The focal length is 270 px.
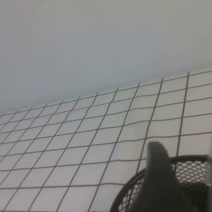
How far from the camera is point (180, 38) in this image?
483mm

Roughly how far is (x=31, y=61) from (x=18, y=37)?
5.7 centimetres

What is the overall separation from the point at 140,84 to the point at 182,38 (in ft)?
0.408

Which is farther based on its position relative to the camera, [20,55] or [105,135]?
[20,55]

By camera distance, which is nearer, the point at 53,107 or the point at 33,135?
the point at 33,135

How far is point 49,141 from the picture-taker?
1.693 feet

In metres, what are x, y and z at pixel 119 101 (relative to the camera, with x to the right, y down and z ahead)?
(0.026, -0.009, 0.539)

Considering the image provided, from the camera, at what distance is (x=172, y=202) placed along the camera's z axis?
63 millimetres

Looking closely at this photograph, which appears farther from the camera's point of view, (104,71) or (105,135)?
(104,71)

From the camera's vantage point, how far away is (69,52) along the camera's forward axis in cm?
57.2

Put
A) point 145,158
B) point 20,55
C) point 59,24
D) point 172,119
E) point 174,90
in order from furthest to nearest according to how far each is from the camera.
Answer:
point 20,55 → point 59,24 → point 174,90 → point 172,119 → point 145,158

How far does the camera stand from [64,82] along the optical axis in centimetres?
62.7

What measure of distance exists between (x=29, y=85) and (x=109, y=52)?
0.242 metres

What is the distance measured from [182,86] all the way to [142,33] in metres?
0.124

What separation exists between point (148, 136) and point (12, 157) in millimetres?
281

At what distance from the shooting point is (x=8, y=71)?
0.657 m

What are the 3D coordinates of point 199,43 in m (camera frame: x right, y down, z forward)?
(0.166, -0.112, 0.477)

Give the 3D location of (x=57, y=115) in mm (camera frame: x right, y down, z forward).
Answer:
(-110, 22, 609)

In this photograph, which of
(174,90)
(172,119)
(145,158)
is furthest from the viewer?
(174,90)

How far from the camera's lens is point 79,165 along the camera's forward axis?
41.0 centimetres

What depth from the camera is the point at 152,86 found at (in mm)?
532

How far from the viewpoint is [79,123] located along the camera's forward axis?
1.742 ft

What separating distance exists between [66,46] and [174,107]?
267 millimetres
